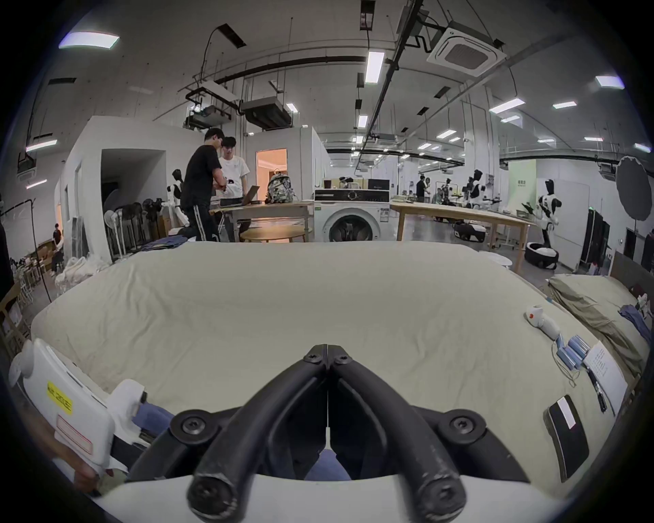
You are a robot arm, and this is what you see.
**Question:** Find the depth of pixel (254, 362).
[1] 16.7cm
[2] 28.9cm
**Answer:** 2

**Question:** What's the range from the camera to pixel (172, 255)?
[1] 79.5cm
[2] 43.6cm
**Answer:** 1

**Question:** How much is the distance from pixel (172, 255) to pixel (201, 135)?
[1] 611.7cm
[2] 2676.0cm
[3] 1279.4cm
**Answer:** 1

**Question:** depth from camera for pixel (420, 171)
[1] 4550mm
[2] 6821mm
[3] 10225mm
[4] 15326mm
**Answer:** 2

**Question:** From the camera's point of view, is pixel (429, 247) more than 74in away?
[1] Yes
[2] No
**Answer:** 2

